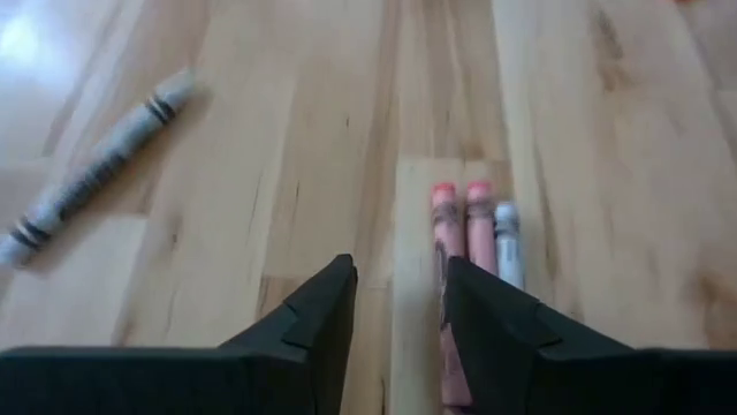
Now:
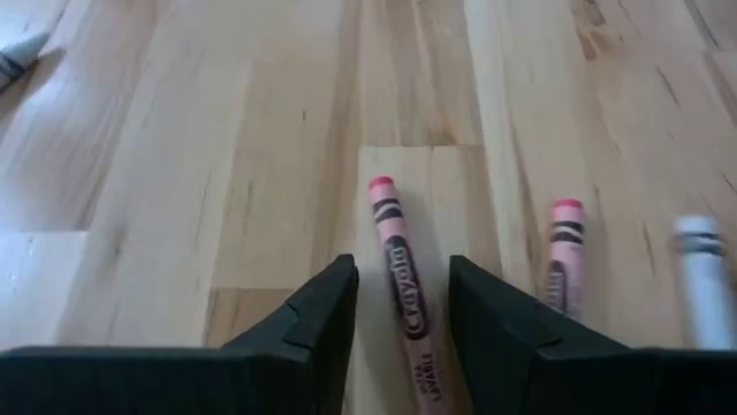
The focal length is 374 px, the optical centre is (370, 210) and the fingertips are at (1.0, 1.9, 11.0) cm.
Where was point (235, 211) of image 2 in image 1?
[284, 209]
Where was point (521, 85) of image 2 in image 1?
[545, 109]
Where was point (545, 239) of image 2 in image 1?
[562, 249]
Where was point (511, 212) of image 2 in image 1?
[533, 224]
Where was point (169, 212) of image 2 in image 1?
[223, 205]
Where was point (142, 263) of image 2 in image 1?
[198, 250]
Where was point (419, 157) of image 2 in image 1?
[452, 168]
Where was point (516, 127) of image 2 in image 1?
[539, 146]
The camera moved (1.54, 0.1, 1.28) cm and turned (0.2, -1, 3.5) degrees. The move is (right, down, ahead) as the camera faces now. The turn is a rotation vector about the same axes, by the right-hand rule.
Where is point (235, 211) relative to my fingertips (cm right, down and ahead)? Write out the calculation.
In image 1: (284, 209)
Lens distortion: small
Corrected for the turn = (284, 209) rotated by (-0.2, 1, -3.5) degrees = (291, 215)
Shift in x = 291 - 235 = 56 px
Pixels from centre = 291 - 370 = -79 px
Depth = (focal length · move right - pixels from centre · move ahead) / shift = (374 · 1.54 - (-79) · 1.28) / 56 = (575.96 - (-101.12)) / 56 = 677.08 / 56 = 12.1 cm
Right of the camera = (x - centre x) · depth / focal length = (235 - 370) · 12.1 / 374 = -4.4 cm
Down from the camera = (y - centre y) · depth / focal length = (211 - 210) · 12.1 / 374 = 0.0 cm
From the fingertips = (right, down, depth) - fingertips = (-4.4, 0.0, 12.1) - (1.0, 1.9, 11.0) = (-5.4, -1.9, 1.1) cm
Between the fingers? no
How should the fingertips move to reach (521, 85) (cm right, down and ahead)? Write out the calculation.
In image 1: (545, 109)
Lens distortion: small
Corrected for the turn = (545, 109) rotated by (-0.2, 1, -3.5) degrees = (546, 99)
Shift in x = 546 - 521 = 25 px
Pixels from centre = 546 - 370 = 176 px
Depth = (focal length · move right - pixels from centre · move ahead) / shift = (374 · 1.54 - 176 · 1.28) / 25 = (575.96 - 225.28) / 25 = 350.68 / 25 = 14.0 cm
Right of the camera = (x - centre x) · depth / focal length = (521 - 370) · 14.0 / 374 = 5.7 cm
Down from the camera = (y - centre y) · depth / focal length = (85 - 210) · 14.0 / 374 = -4.7 cm
From the fingertips = (right, down, depth) - fingertips = (5.7, -4.7, 14.0) - (1.0, 1.9, 11.0) = (4.7, -6.6, 3.0) cm
Between the fingers? no
